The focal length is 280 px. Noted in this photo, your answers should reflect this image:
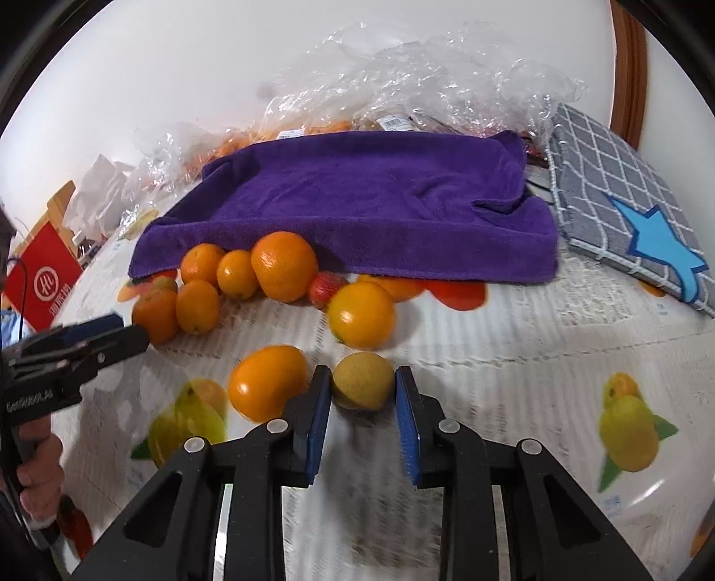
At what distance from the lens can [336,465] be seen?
105 millimetres

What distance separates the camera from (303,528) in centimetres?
8.6

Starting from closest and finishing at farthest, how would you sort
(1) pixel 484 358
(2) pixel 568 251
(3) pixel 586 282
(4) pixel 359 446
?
(4) pixel 359 446 → (1) pixel 484 358 → (3) pixel 586 282 → (2) pixel 568 251

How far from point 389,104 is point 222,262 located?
329 millimetres

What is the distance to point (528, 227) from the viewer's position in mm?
165

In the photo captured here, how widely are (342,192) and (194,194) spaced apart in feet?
0.54

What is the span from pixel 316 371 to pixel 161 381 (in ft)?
0.38

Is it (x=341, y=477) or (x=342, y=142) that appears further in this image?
(x=342, y=142)

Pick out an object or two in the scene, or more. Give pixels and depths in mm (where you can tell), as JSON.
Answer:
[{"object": "rounder orange", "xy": [361, 315], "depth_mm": 128}, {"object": "oval orange", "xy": [267, 388], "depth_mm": 107}, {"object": "strawberry", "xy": [327, 287], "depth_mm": 150}, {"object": "grey checked cloth", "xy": [621, 197]}, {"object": "small yellow-green fruit", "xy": [363, 387], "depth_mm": 103}]

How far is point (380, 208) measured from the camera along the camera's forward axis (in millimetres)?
223

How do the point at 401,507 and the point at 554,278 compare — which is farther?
the point at 554,278

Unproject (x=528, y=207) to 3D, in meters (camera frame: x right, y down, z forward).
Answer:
(0.124, -0.072, 0.170)

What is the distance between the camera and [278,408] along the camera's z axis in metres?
0.11

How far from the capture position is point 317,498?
3.75 inches

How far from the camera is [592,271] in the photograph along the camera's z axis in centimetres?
15.9

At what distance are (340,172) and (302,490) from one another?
29.2 cm

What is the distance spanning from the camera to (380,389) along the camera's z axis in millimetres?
104

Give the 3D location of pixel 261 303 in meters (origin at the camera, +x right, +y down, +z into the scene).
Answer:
(-0.067, -0.001, 0.173)
